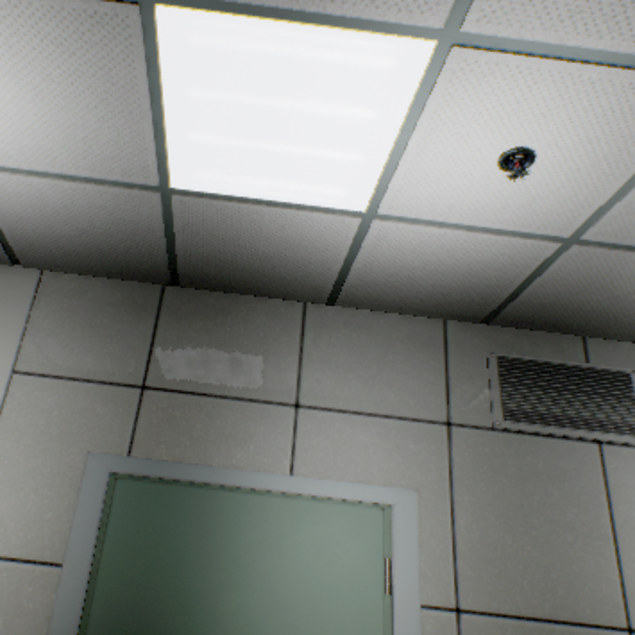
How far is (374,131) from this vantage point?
7.72 feet

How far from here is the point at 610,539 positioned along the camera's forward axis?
343cm

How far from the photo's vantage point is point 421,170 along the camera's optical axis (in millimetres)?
2556

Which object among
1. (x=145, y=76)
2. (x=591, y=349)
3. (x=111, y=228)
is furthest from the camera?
(x=591, y=349)

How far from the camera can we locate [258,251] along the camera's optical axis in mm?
3174

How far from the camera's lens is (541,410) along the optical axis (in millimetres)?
3685

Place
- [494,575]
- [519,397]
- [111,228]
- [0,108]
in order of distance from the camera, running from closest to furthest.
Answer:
1. [0,108]
2. [111,228]
3. [494,575]
4. [519,397]

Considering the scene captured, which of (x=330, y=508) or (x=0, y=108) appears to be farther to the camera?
(x=330, y=508)

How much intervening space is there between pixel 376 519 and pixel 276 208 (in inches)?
69.9

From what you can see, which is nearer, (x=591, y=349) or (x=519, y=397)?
(x=519, y=397)

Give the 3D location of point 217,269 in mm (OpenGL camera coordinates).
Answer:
(-613, 288, -3366)

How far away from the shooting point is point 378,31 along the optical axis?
1961mm

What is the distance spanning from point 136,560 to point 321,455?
1.15 meters

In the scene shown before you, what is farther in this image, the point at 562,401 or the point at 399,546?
the point at 562,401

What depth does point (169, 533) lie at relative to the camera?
2963 mm

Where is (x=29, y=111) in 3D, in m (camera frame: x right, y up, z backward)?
(-1.21, 0.86, -2.27)

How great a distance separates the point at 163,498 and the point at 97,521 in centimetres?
36

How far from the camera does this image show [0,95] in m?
2.19

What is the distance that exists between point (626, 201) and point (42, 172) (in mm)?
2684

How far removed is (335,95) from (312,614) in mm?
2478

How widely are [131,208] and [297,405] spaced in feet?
4.86

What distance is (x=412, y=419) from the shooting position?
3.52 meters

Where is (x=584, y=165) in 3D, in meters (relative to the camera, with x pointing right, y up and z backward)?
(1.07, 0.62, -2.51)
